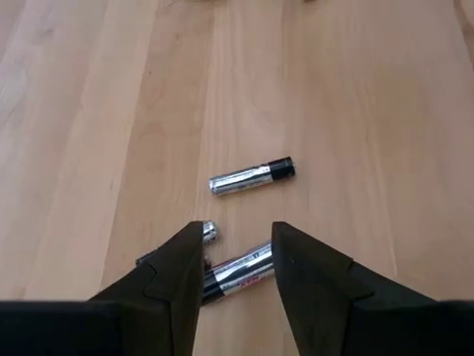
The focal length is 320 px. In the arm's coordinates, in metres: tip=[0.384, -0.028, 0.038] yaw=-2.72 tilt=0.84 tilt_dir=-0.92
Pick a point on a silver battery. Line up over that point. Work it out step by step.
Silver battery: at (239, 271)
Going straight down, the gripper lands at: (258, 260)
Offset right in the picture ≈ -0.009 m
Offset up in the picture ≈ -0.005 m
Picture right, in the arm's axes = (cos(yaw), sin(yaw)) = (cos(-2.72), sin(-2.72)) = (-0.912, -0.409)
Picture up, in the arm's axes = (-sin(yaw), cos(yaw)) = (0.409, -0.912)
Move = offset right × picture right + offset up × picture up = -0.009 × (-0.912, -0.409) + (-0.005) × (0.409, -0.912) = (0.006, 0.008) m
New position = tip + move = (0.384, -0.028) + (0.006, 0.008) = (0.390, -0.020) m
Length of the move = √(0.006² + 0.008²) = 0.010 m
Lined up before moving (within 0.02 m)? 0.010 < 0.02, so yes
